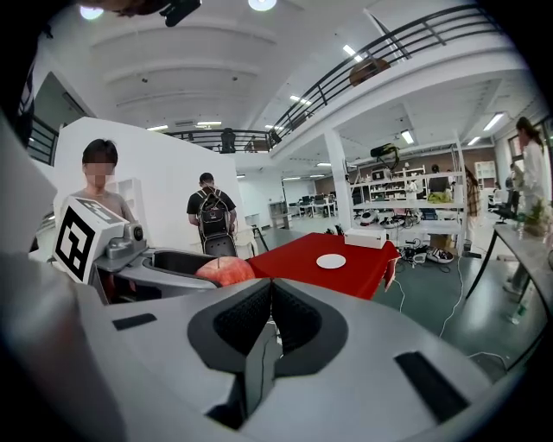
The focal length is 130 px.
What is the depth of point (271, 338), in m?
0.89
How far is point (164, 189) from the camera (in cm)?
152.2
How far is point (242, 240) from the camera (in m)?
2.02
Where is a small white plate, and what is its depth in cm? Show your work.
Location: (331, 261)
Edges: (316, 261), (346, 261)
Size in pixels = 346 - 316 = 30 px
True size ~ 15.6 cm
Distance from the camera = focal length * true size / size in pixels = 130 * 15.6 / 30 = 67.6 cm
